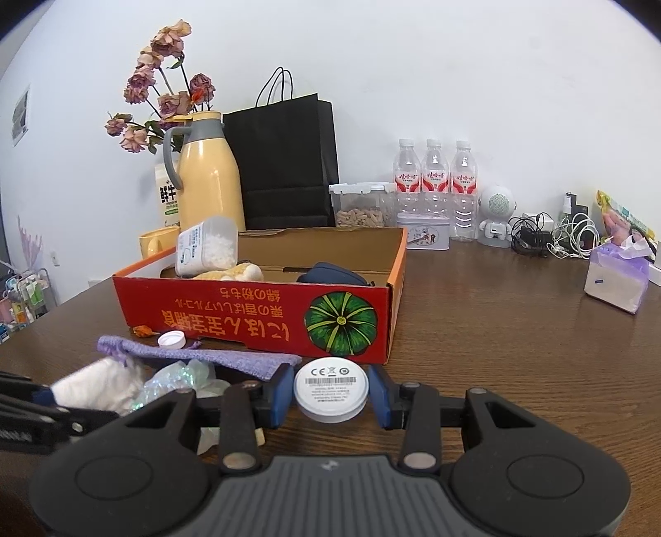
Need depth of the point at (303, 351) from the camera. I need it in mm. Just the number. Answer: 267
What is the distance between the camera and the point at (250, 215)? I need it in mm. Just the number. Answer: 684
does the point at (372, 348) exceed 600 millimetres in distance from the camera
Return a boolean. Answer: False
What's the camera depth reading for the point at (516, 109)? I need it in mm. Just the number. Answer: 516
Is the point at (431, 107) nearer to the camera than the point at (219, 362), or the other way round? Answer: point at (219, 362)
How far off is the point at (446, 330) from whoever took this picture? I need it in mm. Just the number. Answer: 297
